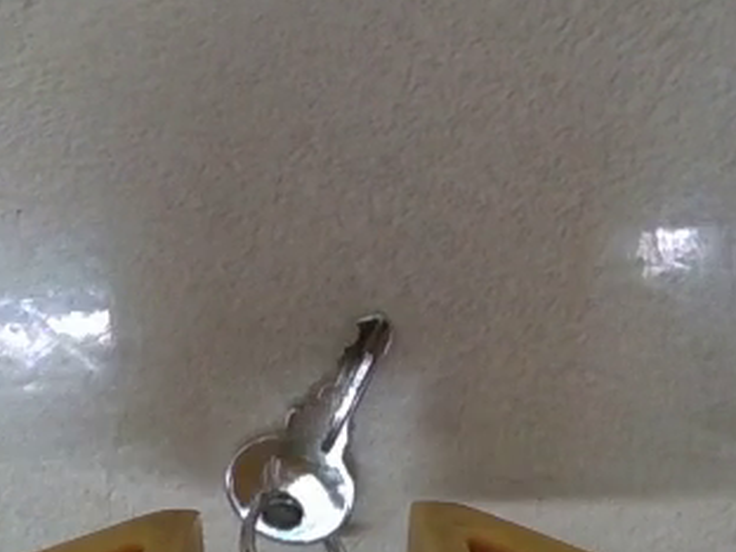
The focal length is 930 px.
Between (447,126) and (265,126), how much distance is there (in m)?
0.016

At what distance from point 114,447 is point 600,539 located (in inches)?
2.12

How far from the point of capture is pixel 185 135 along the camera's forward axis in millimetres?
84

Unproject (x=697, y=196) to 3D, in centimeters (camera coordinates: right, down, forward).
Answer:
(2.9, -0.7, 8.5)

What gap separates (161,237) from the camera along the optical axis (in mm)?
89

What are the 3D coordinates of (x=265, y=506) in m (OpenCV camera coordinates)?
(-0.011, 0.025, 0.104)

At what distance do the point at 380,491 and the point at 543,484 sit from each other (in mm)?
17

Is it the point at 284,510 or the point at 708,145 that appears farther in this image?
the point at 284,510

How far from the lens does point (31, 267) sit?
3.57 inches

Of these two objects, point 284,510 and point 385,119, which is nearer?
point 385,119

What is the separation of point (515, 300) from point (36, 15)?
0.051 metres

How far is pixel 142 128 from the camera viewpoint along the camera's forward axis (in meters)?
0.083

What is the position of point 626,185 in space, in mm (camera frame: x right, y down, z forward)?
(23, -8, 84)

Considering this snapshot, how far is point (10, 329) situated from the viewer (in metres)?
0.095

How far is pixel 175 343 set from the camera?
0.310 ft

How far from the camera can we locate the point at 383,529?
0.105m

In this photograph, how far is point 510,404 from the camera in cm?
9.6

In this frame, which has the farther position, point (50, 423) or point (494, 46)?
point (50, 423)

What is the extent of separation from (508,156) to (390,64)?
1.4 cm

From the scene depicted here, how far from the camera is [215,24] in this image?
7.8 cm

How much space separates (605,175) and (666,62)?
0.037 feet
